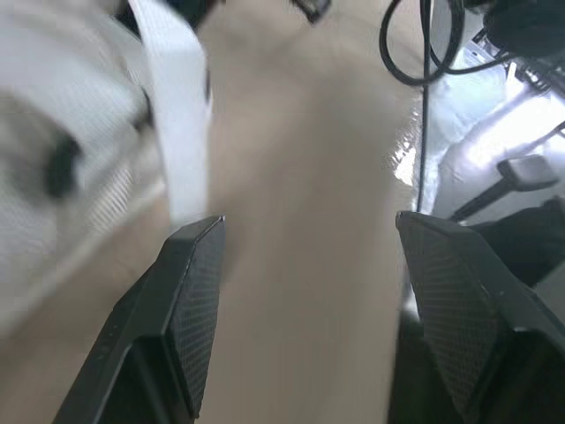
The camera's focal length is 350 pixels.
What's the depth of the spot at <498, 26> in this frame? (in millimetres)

It's about 250 millimetres away.

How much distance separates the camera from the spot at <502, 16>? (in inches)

Roughly 9.6 inches.

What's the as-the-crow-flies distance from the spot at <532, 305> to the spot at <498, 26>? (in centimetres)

roughly 26.5 centimetres

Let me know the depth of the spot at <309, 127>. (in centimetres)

24.8 centimetres from the camera.

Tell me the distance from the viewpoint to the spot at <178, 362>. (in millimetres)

61 millimetres.

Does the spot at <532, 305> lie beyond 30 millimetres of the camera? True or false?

True

